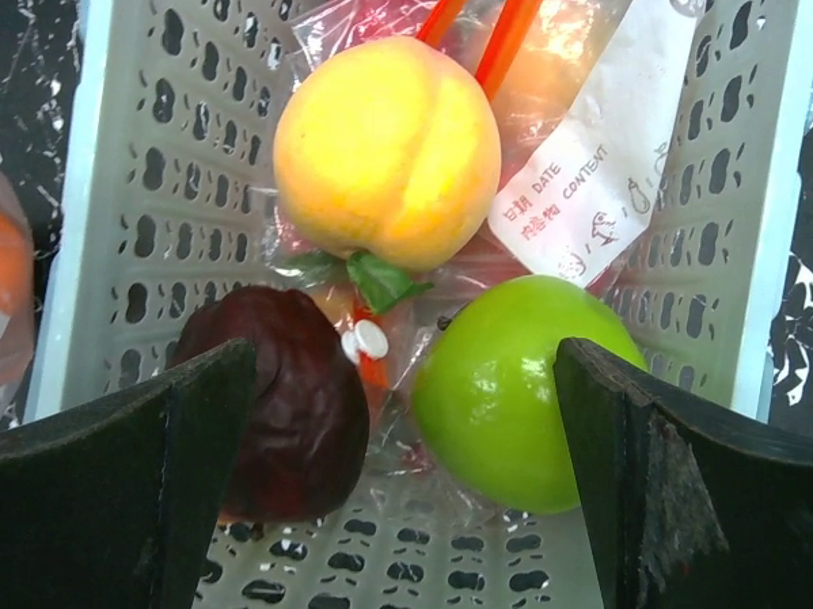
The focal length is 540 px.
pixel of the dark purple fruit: (292, 419)
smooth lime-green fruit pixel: (509, 407)
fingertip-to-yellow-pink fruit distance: 6.1 centimetres
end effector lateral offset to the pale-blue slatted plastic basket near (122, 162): 8.3 centimetres to the left
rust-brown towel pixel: not in this picture
